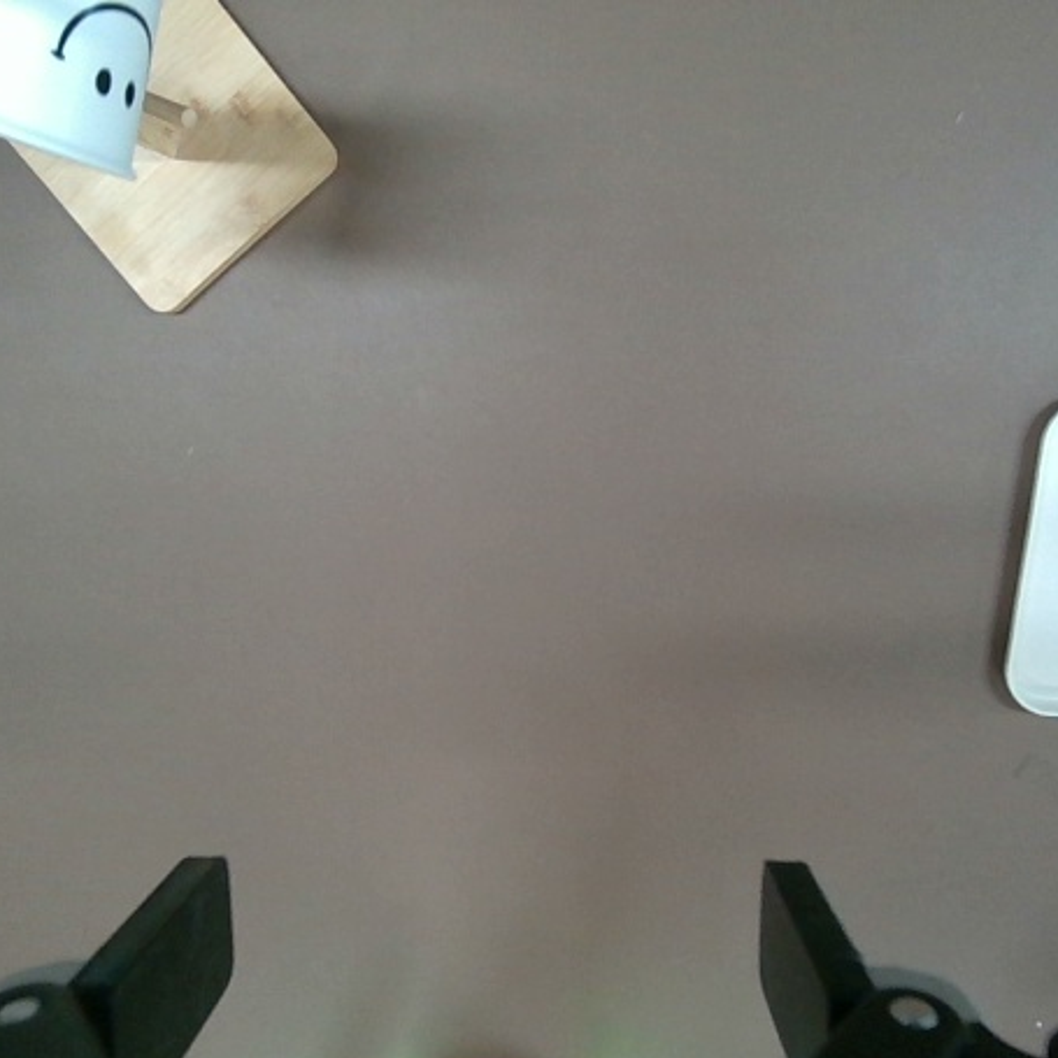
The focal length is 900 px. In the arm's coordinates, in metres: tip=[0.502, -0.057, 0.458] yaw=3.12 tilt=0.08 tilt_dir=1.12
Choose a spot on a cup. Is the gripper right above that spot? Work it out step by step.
Cup: pixel (47, 75)
Where the gripper would land: (561, 551)
Offset right in the picture ≈ -0.172 m
Offset up in the picture ≈ 0.213 m
Picture right, in the arm's axes = (cos(yaw), sin(yaw)) = (cos(3.12), sin(3.12)) = (-1.000, 0.022)
Picture up, in the arm's axes = (-sin(yaw), cos(yaw)) = (-0.022, -1.000)
Move = offset right * picture right + offset up * picture up = -0.172 * (-1.000, 0.022) + 0.213 * (-0.022, -1.000) = (0.167, -0.217) m
Goal = tip + move = (0.502, -0.057) + (0.167, -0.217) = (0.669, -0.274) m
Distance to move = sqrt(0.167^2 + (-0.217)^2) = 0.274 m
Lined up (within 0.02 m)? 0.274 >= 0.02, so no
